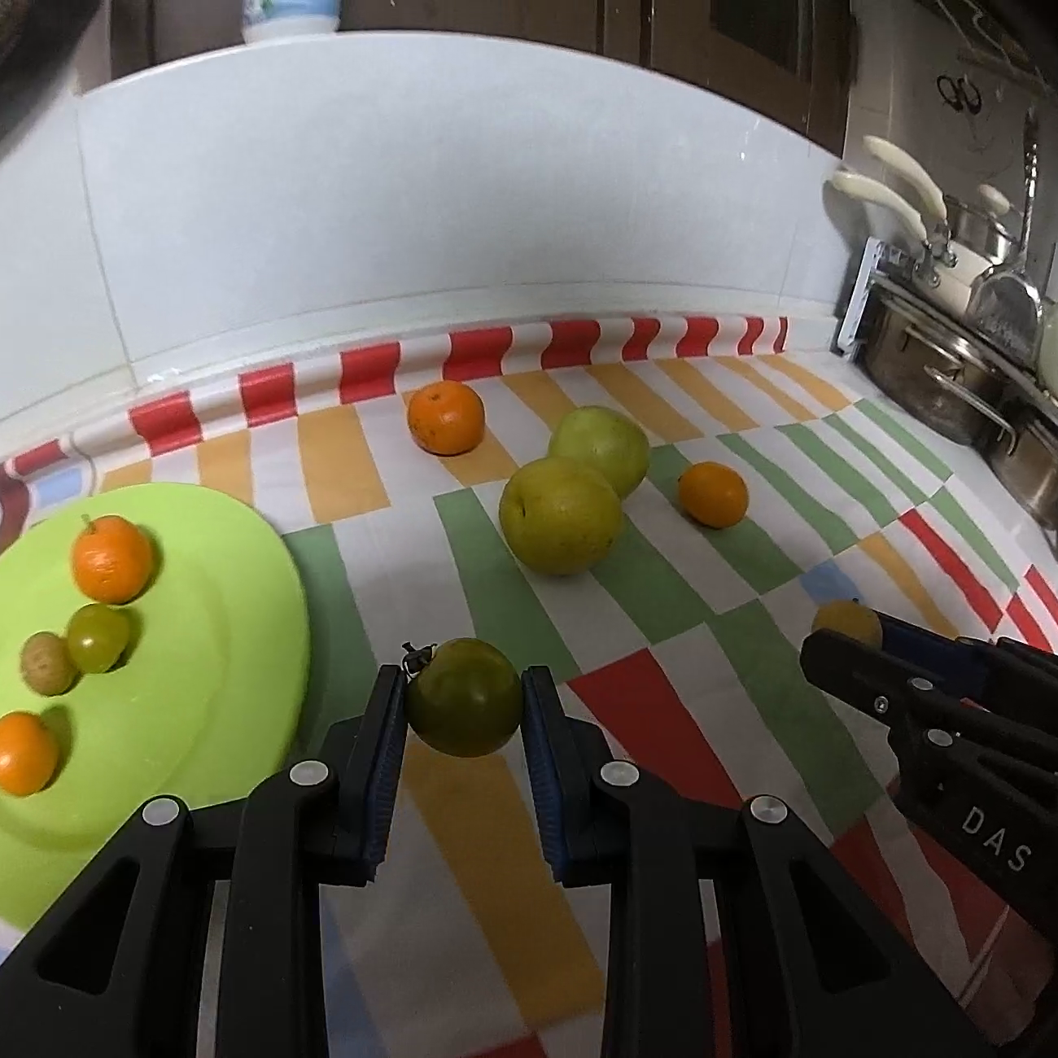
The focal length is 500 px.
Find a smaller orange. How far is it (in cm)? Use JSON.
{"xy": [443, 417], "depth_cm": 25.4}
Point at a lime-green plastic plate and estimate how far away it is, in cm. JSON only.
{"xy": [194, 718], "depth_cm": 15.8}
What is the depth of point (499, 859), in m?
0.134
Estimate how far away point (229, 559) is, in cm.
19.9
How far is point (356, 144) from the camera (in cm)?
21.2
